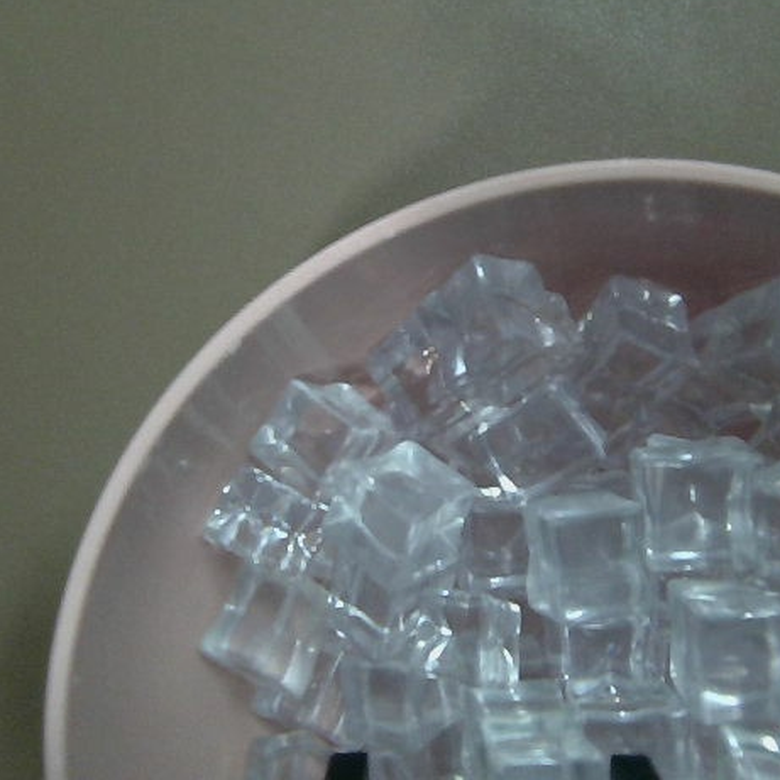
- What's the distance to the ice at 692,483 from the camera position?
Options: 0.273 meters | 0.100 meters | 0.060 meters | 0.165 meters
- 0.165 meters
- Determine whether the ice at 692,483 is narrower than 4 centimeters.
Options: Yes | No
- Yes
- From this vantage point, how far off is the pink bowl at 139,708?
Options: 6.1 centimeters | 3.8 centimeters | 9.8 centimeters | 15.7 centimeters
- 15.7 centimeters
